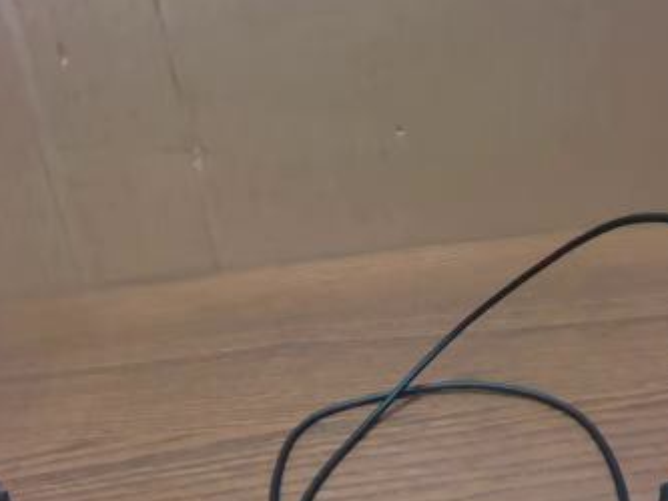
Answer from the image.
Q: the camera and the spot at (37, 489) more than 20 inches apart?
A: No.
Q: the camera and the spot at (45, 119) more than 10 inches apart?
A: Yes.
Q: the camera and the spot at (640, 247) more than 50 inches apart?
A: No.
